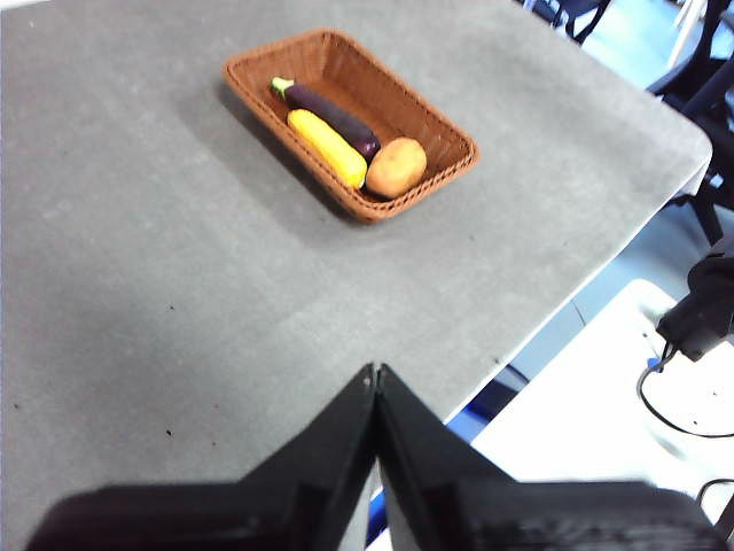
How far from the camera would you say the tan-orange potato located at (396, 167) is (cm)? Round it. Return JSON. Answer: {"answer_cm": 61}
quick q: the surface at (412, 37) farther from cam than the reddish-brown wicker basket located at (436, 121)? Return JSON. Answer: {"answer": true}
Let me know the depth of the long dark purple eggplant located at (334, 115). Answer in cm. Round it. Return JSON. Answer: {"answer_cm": 62}
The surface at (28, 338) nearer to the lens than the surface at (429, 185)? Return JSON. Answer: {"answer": true}
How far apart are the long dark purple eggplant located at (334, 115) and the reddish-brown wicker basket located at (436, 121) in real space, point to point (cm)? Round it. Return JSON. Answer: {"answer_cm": 12}
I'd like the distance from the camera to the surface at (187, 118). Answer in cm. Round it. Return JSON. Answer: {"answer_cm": 64}
